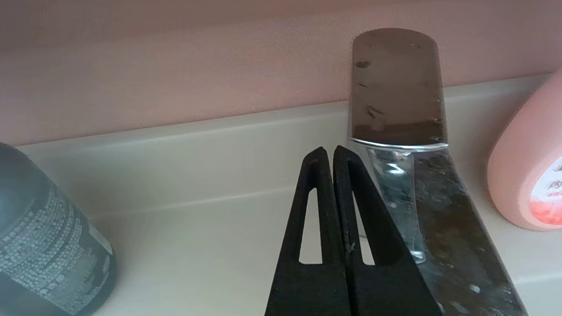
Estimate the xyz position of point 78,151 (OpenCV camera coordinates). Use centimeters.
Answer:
(-13.9, -0.4, 24.6)

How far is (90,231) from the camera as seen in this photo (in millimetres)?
227

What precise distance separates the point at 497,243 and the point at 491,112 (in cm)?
10.0

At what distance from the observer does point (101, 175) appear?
0.259 metres

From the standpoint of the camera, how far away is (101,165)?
0.832ft

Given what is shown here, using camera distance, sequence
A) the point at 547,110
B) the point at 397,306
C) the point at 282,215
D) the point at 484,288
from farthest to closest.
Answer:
the point at 282,215 > the point at 547,110 > the point at 484,288 > the point at 397,306

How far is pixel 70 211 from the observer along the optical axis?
211 millimetres

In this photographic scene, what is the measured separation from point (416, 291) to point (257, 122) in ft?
0.613

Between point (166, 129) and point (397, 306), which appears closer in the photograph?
point (397, 306)

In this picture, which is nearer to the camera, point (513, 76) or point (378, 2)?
point (378, 2)

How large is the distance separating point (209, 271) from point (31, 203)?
0.409 ft

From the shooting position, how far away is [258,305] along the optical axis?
0.242 meters

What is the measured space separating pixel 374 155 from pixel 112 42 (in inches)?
6.33

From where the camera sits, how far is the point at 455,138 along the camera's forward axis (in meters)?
0.273

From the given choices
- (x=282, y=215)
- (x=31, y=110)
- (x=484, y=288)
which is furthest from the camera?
(x=282, y=215)

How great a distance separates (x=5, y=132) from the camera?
0.239m

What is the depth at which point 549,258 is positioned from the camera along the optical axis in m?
0.237

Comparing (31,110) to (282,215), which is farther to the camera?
(282,215)

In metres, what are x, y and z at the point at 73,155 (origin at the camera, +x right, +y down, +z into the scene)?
(-0.143, -0.001, 0.247)

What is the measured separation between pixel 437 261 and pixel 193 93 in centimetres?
17.6

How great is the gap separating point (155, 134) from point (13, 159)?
79 millimetres

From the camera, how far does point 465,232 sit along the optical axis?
0.437 ft

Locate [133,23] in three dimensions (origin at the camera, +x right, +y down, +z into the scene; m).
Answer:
(-0.079, -0.073, 0.196)
